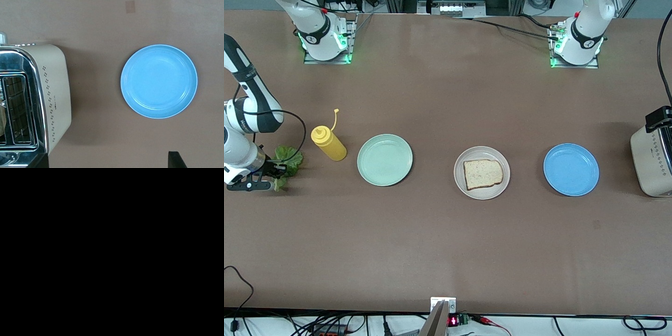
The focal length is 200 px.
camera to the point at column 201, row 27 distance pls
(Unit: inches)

19.6

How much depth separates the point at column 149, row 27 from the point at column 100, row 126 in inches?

3.0

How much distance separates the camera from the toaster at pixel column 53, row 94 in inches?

17.3

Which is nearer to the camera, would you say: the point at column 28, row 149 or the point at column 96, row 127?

point at column 28, row 149

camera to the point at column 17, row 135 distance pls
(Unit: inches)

16.7

